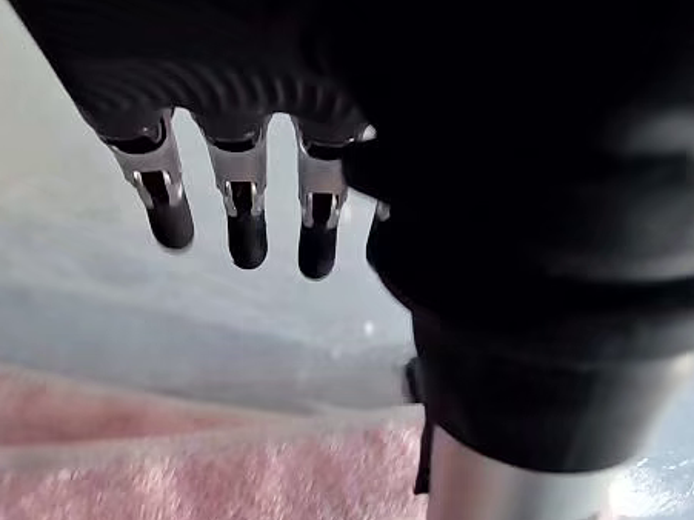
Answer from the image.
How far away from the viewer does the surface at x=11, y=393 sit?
around 18.4 centimetres
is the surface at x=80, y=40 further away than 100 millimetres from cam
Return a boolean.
false
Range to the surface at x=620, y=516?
around 24.3 centimetres
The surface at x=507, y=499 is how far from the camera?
around 6.6 centimetres
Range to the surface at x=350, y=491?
around 18.4 centimetres
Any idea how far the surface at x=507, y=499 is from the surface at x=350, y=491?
around 13.5 centimetres
